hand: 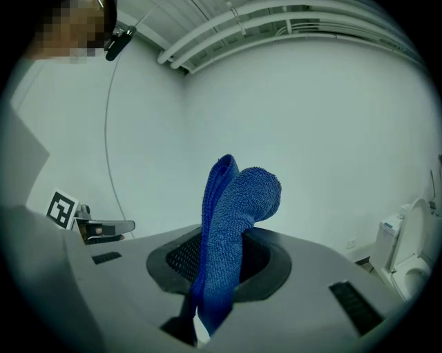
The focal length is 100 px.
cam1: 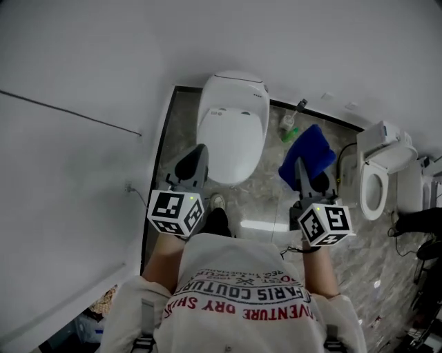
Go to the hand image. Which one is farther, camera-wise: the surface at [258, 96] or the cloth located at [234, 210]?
The surface at [258, 96]
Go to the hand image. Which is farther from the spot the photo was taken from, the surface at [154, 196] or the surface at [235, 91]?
The surface at [235, 91]
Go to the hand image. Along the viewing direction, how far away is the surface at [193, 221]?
110.9 cm
